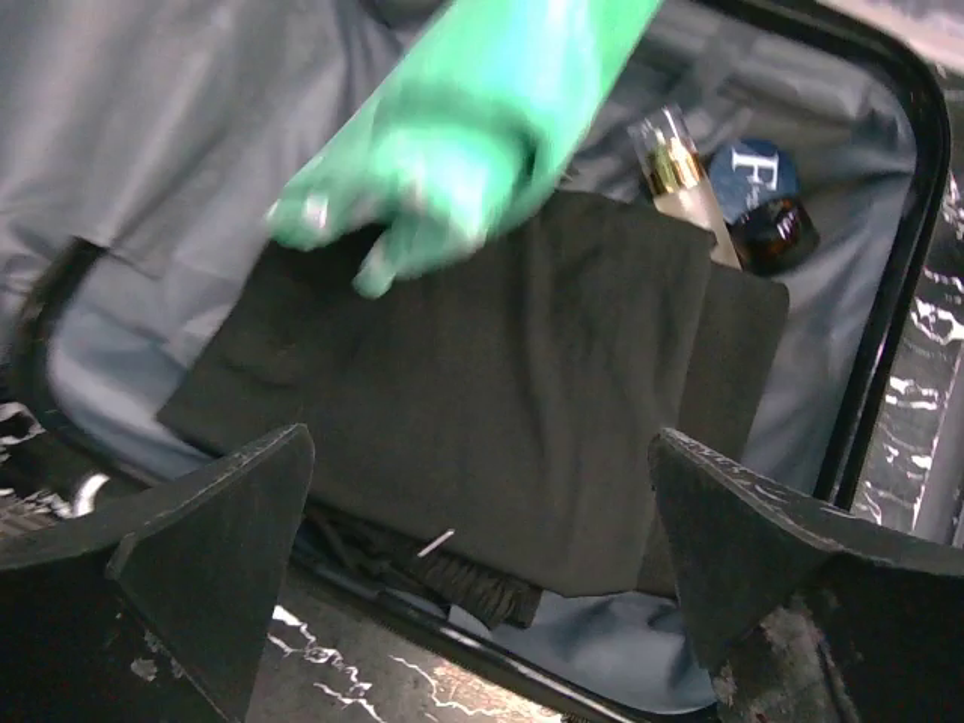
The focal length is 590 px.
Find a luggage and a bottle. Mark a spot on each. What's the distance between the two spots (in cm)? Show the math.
Luggage: pixel (166, 157), depth ≈ 32.6 cm
Bottle: pixel (678, 179), depth ≈ 38.3 cm
Offset across the image ≈ 30.5 cm
Depth offset = 38.3 - 32.6 = 5.7 cm
Straight-line distance = √(offset across the image² + depth offset²) = √(30.5² + 5.7²) = 31.0 cm
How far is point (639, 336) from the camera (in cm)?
34.7
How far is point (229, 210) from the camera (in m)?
0.378
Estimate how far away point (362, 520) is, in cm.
29.9
